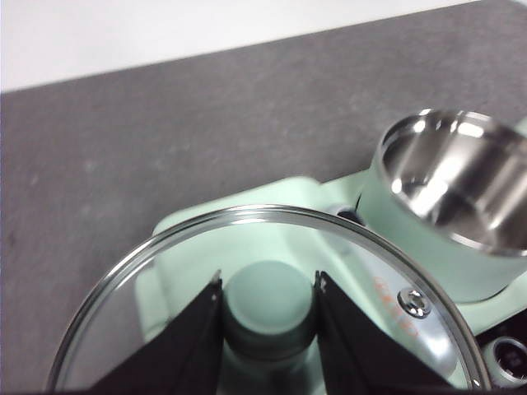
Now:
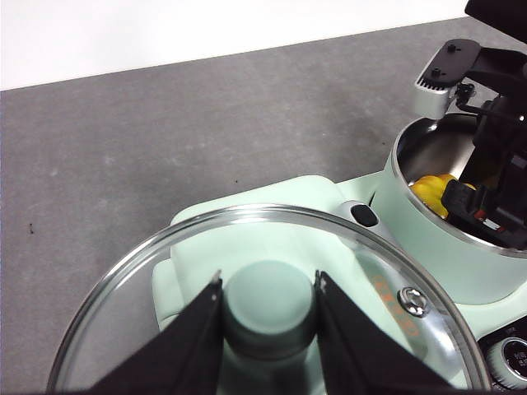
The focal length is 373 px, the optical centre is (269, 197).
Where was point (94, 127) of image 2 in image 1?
[74, 131]
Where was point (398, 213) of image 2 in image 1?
[384, 214]
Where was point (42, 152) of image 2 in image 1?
[21, 159]
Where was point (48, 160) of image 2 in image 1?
[28, 168]
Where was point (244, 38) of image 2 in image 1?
[227, 35]
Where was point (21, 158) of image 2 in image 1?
[0, 166]
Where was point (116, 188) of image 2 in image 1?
[99, 195]
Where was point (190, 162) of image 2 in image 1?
[175, 165]
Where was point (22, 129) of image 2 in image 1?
[0, 136]
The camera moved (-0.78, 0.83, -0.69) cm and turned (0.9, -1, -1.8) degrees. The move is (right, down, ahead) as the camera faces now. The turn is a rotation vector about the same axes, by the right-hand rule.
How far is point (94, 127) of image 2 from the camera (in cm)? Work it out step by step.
Match in image 1: (74, 131)
Lens distortion: small
With the camera's turn undone = (74, 131) rotated by (-0.9, 1, 1.8) degrees = (85, 132)
Disparity in x = 85 - 94 = -9 px, too small to triangulate
Depth by eye ≈ 51.3 cm
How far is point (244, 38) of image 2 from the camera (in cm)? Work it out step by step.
Match in image 1: (227, 35)
Lens distortion: small
With the camera's turn undone = (227, 35) rotated by (-0.9, 1, 1.8) degrees = (239, 41)
Disparity in x = 239 - 244 = -5 px, too small to triangulate
Depth by eye ≈ 65.0 cm
